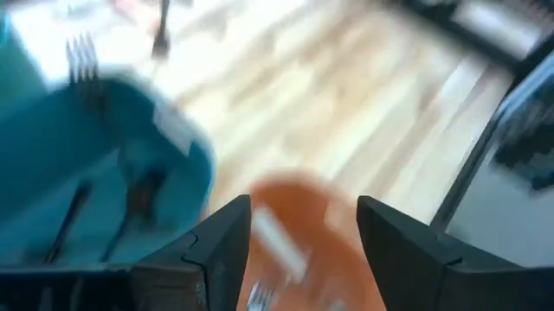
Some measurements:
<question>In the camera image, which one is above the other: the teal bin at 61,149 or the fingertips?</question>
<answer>the teal bin at 61,149</answer>
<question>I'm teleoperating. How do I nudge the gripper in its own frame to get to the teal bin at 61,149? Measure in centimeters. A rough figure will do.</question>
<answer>25 cm left / 4 cm down / 19 cm forward</answer>
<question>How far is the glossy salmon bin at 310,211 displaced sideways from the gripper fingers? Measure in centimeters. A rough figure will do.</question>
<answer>2 cm right</answer>
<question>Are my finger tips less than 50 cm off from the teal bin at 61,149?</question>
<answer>yes</answer>
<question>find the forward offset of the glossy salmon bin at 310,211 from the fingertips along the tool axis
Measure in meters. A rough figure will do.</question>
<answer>0.16 m</answer>
